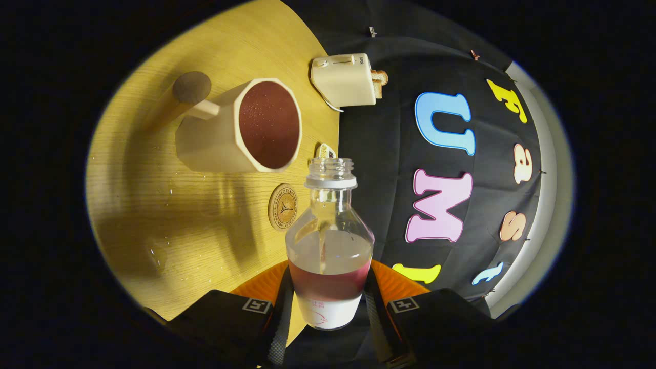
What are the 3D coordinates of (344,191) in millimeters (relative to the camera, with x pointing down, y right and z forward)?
(0, 7, 97)

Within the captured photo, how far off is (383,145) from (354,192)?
24.7cm

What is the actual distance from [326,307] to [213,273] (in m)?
0.129

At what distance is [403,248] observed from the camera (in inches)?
26.18

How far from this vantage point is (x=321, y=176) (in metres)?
0.096

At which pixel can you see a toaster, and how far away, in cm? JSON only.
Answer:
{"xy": [345, 80], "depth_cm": 32.2}

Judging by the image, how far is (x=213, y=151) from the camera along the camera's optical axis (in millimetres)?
77

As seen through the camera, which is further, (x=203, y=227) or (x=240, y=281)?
(x=240, y=281)

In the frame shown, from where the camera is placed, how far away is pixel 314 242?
0.092 meters

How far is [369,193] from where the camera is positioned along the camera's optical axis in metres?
0.660

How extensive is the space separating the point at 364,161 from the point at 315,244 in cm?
59.5

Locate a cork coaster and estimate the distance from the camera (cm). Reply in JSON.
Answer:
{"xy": [282, 207], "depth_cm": 26.6}

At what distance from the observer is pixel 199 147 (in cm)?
7.9

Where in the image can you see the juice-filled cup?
(241, 128)

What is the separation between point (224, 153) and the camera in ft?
0.246

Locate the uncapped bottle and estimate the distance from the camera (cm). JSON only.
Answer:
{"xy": [329, 241], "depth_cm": 9.2}

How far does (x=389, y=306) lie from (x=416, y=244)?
0.707 metres

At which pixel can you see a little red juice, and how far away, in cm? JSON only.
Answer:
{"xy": [328, 279], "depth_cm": 8.9}

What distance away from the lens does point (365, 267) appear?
9.8 centimetres

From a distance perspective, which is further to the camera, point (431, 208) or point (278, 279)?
point (431, 208)

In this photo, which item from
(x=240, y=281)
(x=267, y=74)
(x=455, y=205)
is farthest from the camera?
(x=455, y=205)

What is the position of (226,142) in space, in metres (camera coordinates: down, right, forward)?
(-0.028, -0.054, 0.069)
